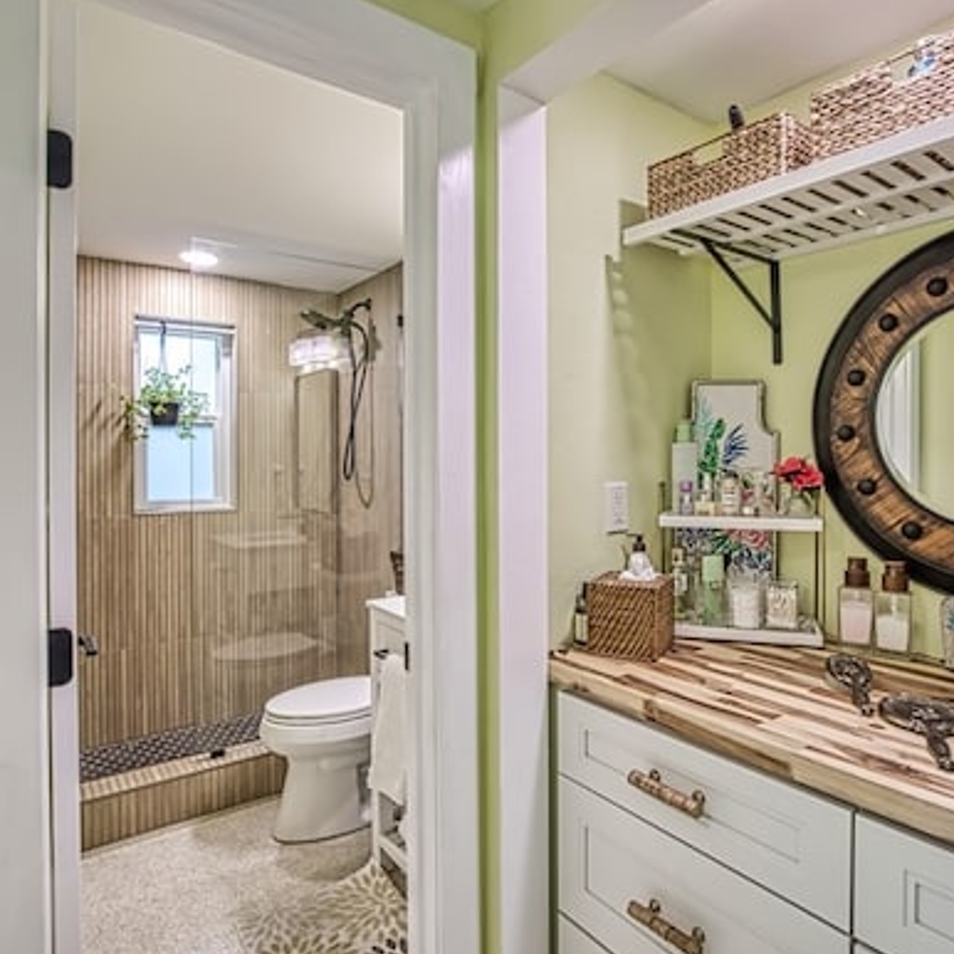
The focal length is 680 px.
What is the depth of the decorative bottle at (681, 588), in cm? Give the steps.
Endpoints: (681, 546), (682, 621)
True span ≈ 18.5 cm
Span in the image = √((682 − 681)² + (621 − 546)²) = 75 px
Distance = focal length × true span / span in the image = 680 × 18.5 / 75 = 167.7 cm
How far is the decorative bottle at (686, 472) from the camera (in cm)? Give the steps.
Endpoints: (685, 419), (684, 514)
True span ≈ 23.6 cm
Span in the image = √((685 − 684)² + (514 − 419)²) = 95 px
Distance = focal length × true span / span in the image = 680 × 23.6 / 95 = 168.9 cm
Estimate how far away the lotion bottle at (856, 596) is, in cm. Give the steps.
Endpoints: (856, 556), (856, 646)
True span ≈ 19.9 cm
Span in the image = 646 − 556 = 90 px
Distance = focal length × true span / span in the image = 680 × 19.9 / 90 = 150.4 cm
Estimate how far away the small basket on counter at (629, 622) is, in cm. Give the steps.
Endpoints: (584, 611), (674, 611)
True span ≈ 19.3 cm
Span in the image = 674 − 584 = 90 px
Distance = focal length × true span / span in the image = 680 × 19.3 / 90 = 145.8 cm
